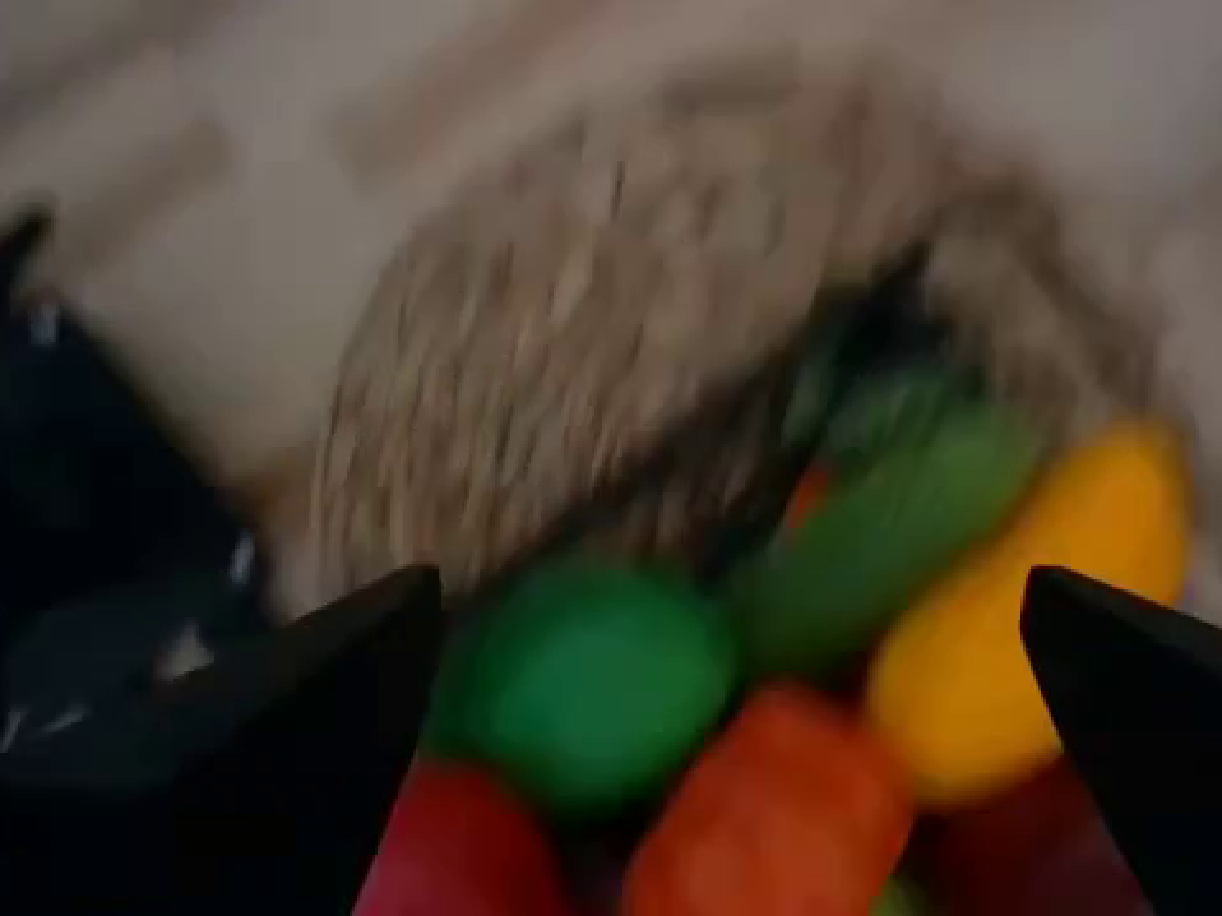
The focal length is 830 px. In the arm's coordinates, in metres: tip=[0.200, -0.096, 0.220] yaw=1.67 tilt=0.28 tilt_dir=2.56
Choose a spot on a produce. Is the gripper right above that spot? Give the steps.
Produce: at (588, 685)
Spot straight below the gripper: (597, 438)
Offset right in the picture ~ -0.014 m
Offset up in the picture ~ -0.050 m
Picture right, in the arm's axes = (cos(yaw), sin(yaw)) = (cos(1.67), sin(1.67)) = (-0.099, 0.995)
Picture up, in the arm's axes = (-sin(yaw), cos(yaw)) = (-0.995, -0.099)
Move = offset right * picture right + offset up * picture up = -0.014 * (-0.099, 0.995) + (-0.050) * (-0.995, -0.099) = (0.051, -0.009) m
New position = tip + move = (0.200, -0.096) + (0.051, -0.009) = (0.251, -0.105) m
Distance to move = sqrt(0.051**2 + (-0.009)**2) = 0.052 m
Lined up (within 0.02 m)? 0.052 >= 0.02, so no
